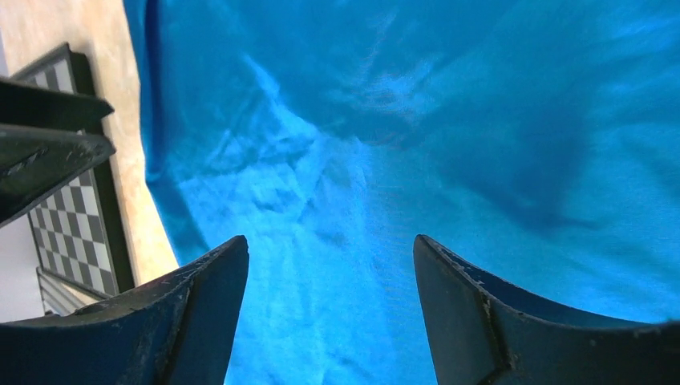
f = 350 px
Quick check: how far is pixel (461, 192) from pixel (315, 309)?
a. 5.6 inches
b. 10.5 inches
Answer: a
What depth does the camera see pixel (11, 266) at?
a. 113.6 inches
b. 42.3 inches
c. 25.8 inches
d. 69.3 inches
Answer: c
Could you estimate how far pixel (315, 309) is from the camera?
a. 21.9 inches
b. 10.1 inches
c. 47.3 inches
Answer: b
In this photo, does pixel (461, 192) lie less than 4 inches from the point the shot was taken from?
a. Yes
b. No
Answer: b
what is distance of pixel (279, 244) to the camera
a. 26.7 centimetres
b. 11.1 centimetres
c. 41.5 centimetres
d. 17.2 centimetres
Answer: a
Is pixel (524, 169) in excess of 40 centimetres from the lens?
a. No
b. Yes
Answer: a
